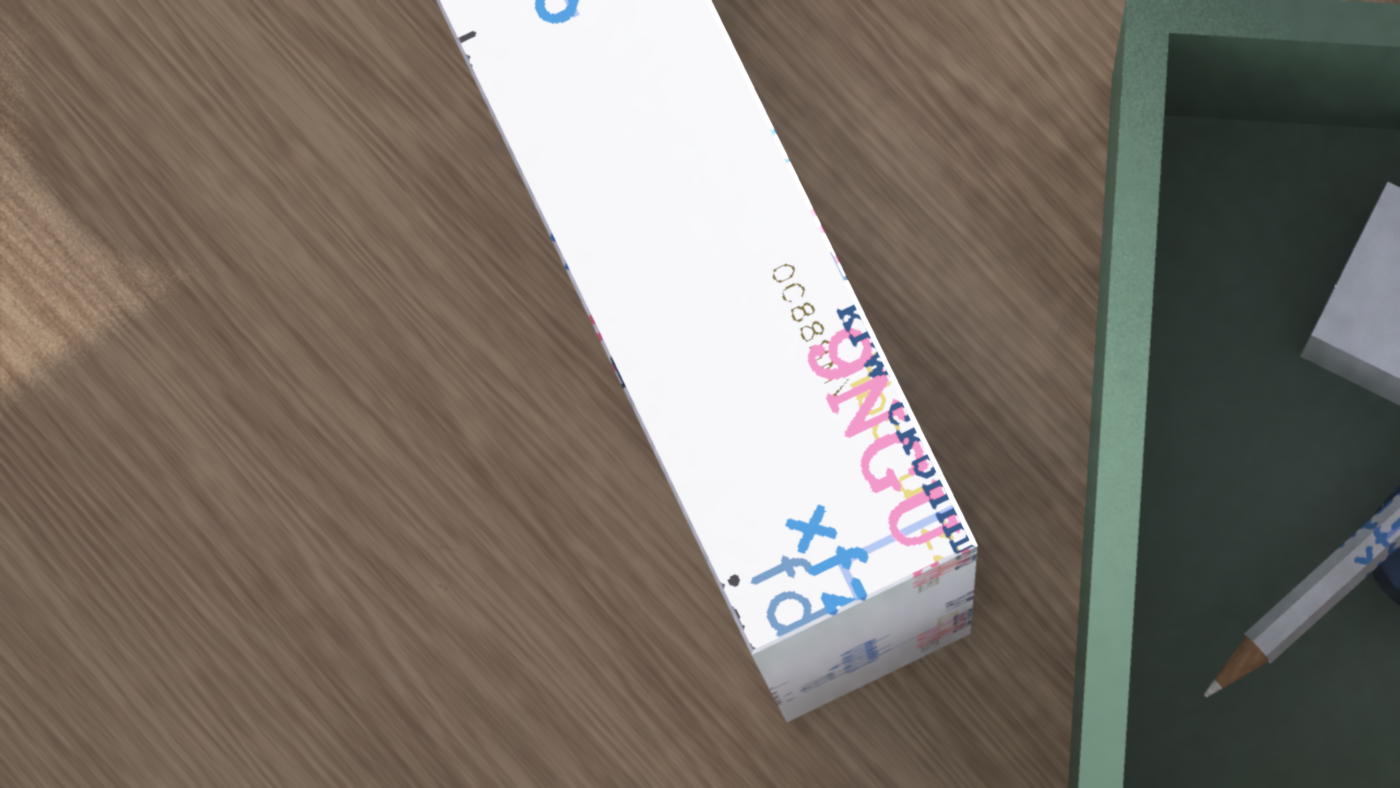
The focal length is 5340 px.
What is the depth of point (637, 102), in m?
1.144
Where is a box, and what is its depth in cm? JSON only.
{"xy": [730, 333], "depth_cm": 113.7}
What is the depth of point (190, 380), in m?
1.407
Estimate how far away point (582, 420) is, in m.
1.401
